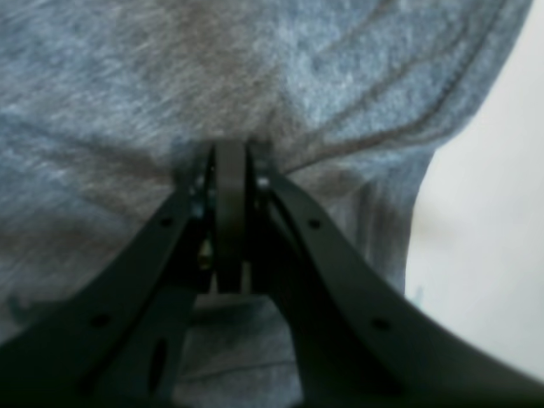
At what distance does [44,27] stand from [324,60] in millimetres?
97

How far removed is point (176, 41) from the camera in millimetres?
117

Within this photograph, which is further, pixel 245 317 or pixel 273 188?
pixel 245 317

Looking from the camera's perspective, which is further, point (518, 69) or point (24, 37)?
point (518, 69)

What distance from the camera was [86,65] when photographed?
114 millimetres

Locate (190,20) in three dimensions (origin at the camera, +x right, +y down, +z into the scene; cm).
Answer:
(-2.8, -6.3, 11.6)

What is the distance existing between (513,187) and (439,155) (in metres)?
0.04

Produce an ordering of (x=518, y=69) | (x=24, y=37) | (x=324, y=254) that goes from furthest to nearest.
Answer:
1. (x=518, y=69)
2. (x=24, y=37)
3. (x=324, y=254)

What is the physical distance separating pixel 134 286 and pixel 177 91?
0.08m

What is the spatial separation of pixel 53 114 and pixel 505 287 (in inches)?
8.49

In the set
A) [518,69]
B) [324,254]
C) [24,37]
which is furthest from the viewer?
[518,69]

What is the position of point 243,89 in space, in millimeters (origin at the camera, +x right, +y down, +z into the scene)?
(-11, -42, 126)

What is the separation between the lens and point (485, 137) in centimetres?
15.4

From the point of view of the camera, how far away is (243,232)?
0.09 metres

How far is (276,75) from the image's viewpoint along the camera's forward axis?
4.97 inches

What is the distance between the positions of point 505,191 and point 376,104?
0.08 metres

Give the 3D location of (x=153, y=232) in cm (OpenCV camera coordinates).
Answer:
(-2.8, 0.7, 8.0)

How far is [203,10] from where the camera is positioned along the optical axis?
11.6 centimetres

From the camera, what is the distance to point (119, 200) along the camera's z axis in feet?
0.43

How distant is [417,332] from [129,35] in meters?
0.12

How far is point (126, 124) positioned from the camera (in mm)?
122

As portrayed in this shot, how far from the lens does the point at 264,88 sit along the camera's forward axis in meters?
0.13

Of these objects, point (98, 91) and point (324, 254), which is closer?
point (324, 254)
